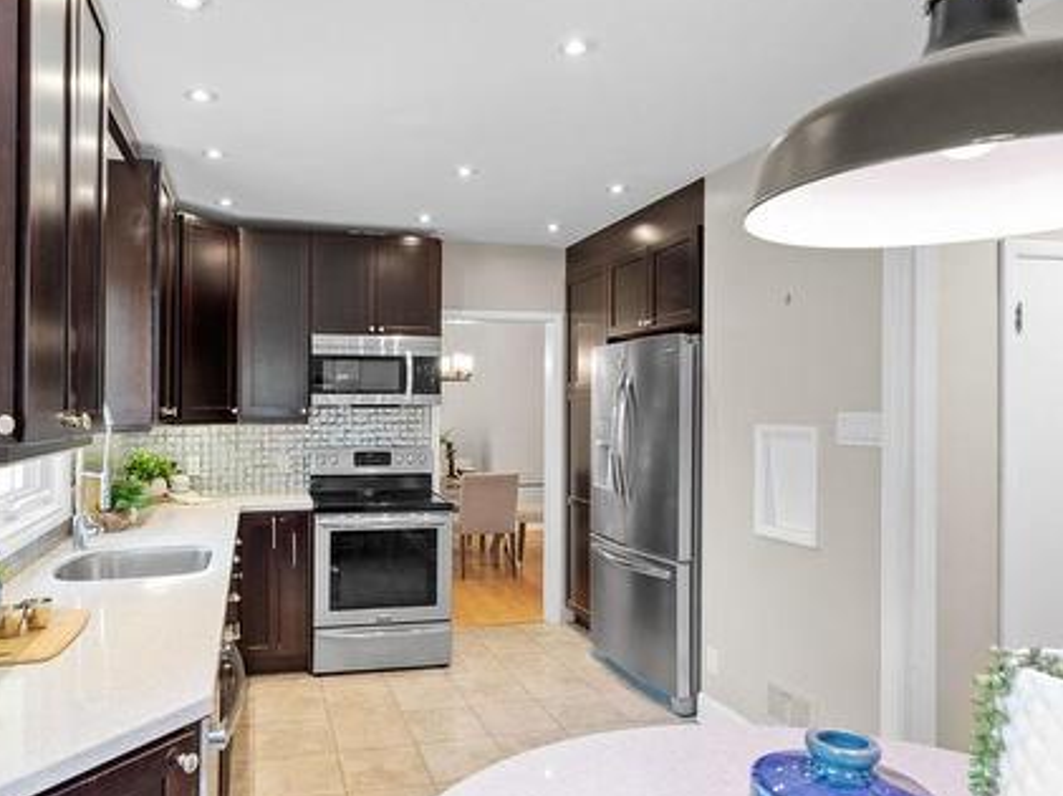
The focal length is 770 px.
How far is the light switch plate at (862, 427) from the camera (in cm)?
267.5
